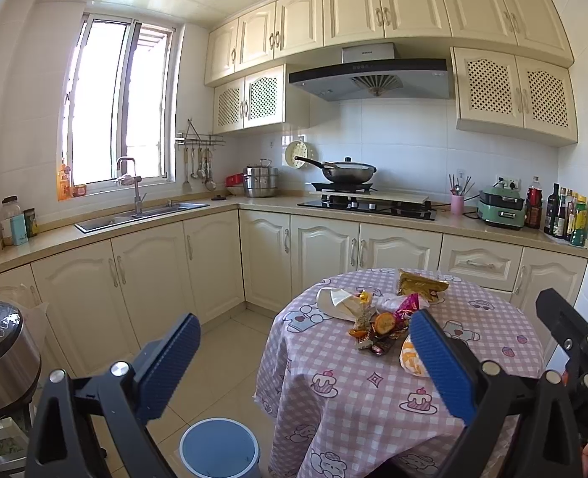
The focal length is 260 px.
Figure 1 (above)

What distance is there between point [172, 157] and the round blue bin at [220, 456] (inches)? 76 in.
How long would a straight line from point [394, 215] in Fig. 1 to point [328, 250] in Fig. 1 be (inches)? 15 in.
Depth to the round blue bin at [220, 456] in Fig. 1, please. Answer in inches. 26 in.
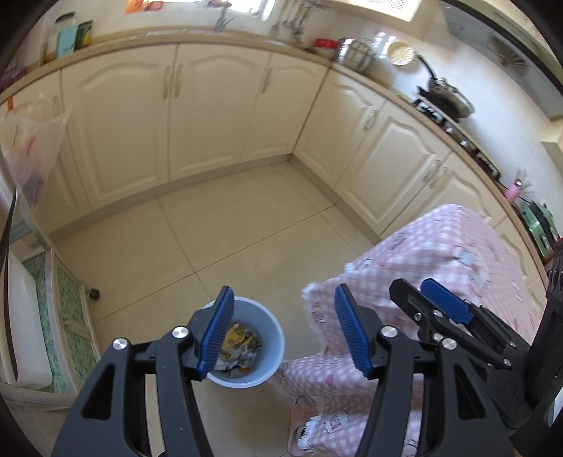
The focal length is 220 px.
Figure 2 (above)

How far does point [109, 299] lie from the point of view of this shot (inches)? 24 in.
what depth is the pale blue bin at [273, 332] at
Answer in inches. 22 in.
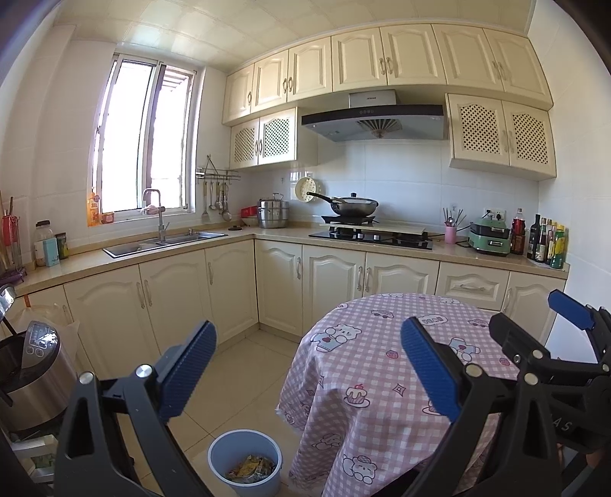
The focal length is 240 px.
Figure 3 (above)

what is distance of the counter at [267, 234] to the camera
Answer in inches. 63 in.
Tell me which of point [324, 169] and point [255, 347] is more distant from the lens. Point [324, 169].
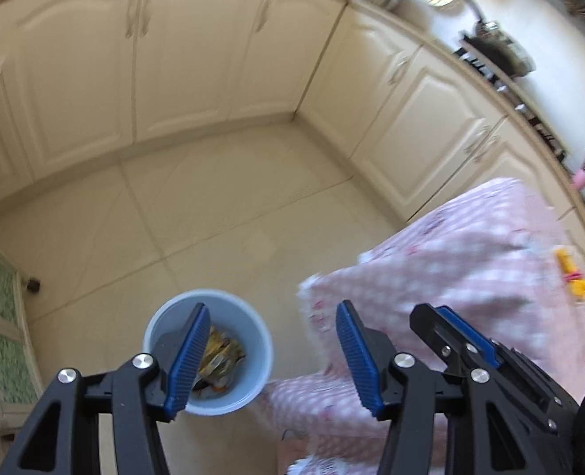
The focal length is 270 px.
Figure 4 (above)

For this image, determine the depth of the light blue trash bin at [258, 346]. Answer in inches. 21 in.
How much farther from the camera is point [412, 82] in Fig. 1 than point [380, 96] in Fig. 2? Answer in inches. 11 in.
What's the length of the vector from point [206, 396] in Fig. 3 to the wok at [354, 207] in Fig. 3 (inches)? 57 in.
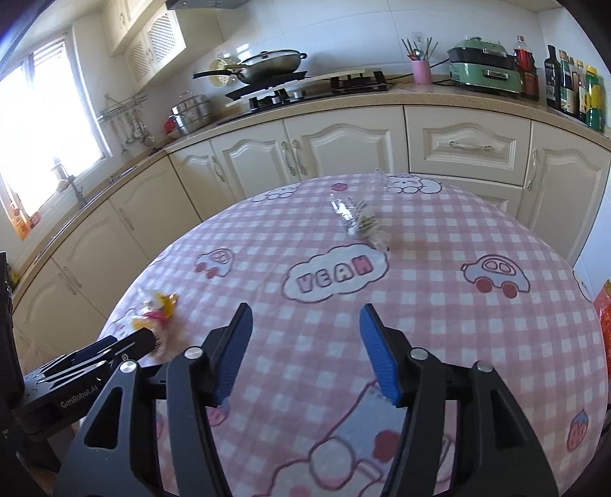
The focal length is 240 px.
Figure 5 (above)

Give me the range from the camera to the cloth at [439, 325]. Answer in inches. 6 in.
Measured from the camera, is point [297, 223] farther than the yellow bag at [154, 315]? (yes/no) Yes.
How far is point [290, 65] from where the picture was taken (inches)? 33 in.
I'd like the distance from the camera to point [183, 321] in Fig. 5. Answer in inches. 8 in.
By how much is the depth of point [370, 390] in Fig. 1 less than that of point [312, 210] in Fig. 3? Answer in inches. 67 in.
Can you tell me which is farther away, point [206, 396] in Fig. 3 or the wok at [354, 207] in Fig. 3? The wok at [354, 207] in Fig. 3.
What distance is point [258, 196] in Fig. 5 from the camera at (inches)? 15 in.
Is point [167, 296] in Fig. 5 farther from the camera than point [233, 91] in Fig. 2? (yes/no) No.
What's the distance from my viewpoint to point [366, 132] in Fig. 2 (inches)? 40 in.
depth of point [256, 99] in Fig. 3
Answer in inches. 63 in.
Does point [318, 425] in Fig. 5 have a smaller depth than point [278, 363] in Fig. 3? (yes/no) Yes.
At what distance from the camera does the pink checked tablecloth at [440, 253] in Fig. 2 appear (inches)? 10 in.
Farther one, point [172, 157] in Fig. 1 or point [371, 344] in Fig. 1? Point [172, 157] in Fig. 1.
